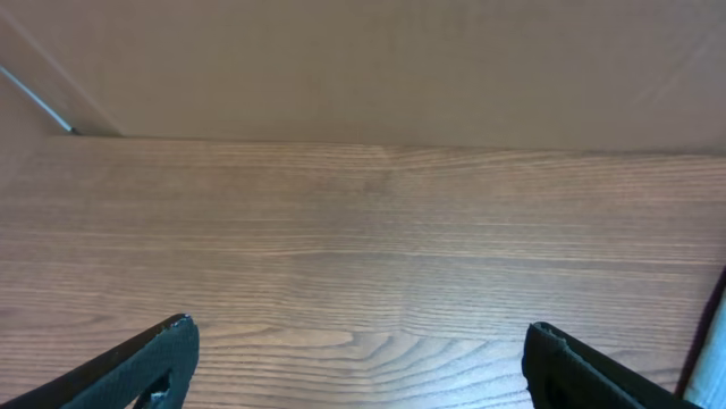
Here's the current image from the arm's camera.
<question>From the camera, how far is the surface at (x=211, y=172)? I need it in inches.</question>
<answer>Approximately 19.4 inches.</answer>
<question>Is the surface at (x=435, y=25) out past 6 inches from the camera? Yes or no?</question>
<answer>Yes.</answer>
<question>Of the surface at (x=150, y=242) and the surface at (x=186, y=367), which has the smaller depth?</question>
<answer>The surface at (x=186, y=367).</answer>
<question>is the surface at (x=453, y=66) more distant from the lens than the surface at (x=554, y=211)
Yes or no?</question>
<answer>No.</answer>
<question>40 inches — is the surface at (x=186, y=294) closer than that to the camera? Yes or no?</question>
<answer>Yes.</answer>
<question>What is the direct line distance between the surface at (x=554, y=211) and the surface at (x=150, y=242)? I need it in inches.</question>
<answer>Approximately 19.0 inches.</answer>
